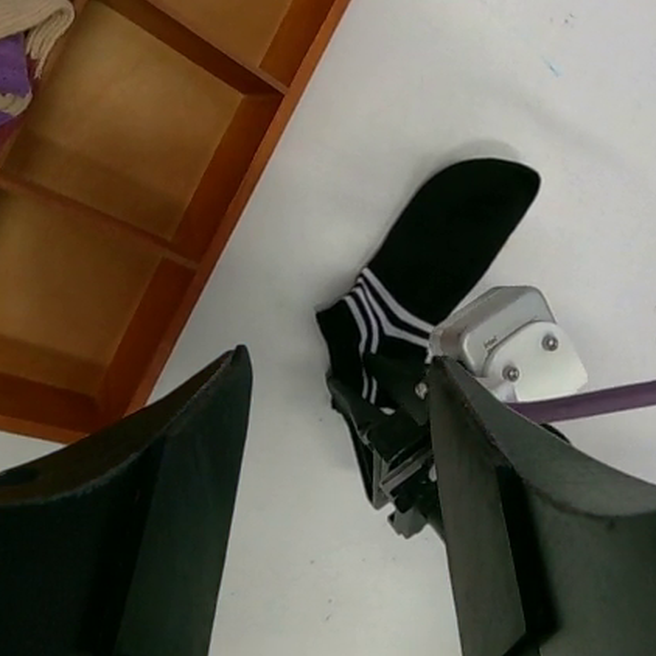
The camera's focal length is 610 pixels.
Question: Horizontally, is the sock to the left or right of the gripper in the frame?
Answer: Right

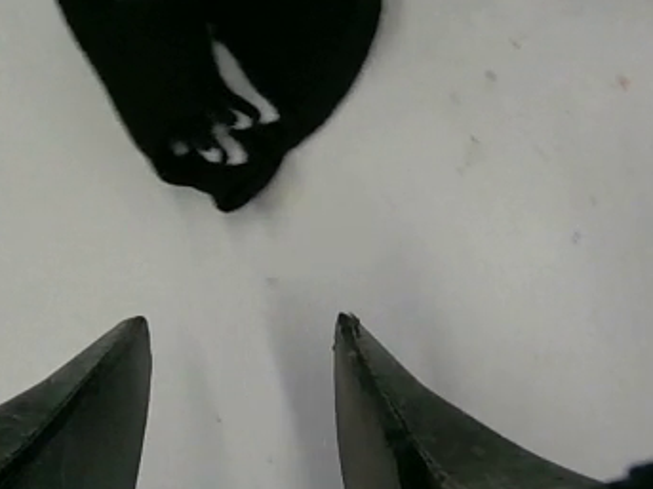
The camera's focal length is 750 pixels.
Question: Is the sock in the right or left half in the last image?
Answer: Left

